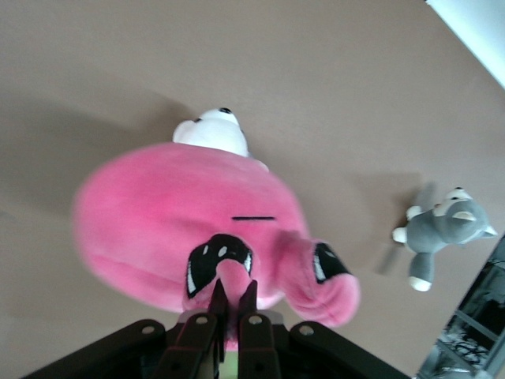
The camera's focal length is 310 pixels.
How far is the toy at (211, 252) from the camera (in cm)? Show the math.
Real size ~ 13.3 cm
Opposite edges: (146, 302), (292, 193)
Size in pixels = sqrt((292 - 146)**2 + (302 - 193)**2) = 182 px
Depth = focal length * real size / size in pixels = 310 * 13.3 / 182 = 22.7 cm
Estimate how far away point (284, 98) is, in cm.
57.7
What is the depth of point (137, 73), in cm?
46.8
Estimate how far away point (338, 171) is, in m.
0.683
